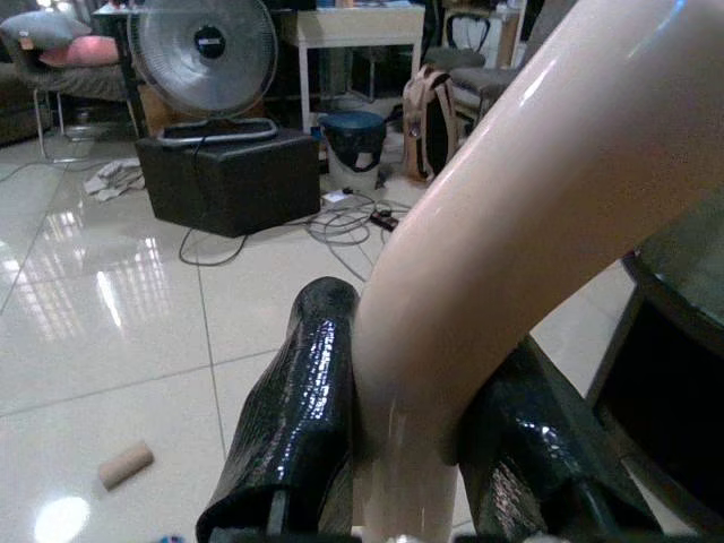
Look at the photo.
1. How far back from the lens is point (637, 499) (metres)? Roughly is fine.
Looks like 0.08 metres.
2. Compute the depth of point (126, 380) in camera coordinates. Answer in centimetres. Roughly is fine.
101 centimetres.
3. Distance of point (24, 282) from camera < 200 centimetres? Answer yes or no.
Yes
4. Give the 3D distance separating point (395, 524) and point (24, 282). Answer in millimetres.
That's roughly 1555 millimetres.
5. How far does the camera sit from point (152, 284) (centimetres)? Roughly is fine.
It's about 130 centimetres away.
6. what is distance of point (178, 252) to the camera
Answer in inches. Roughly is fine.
Looks like 57 inches.
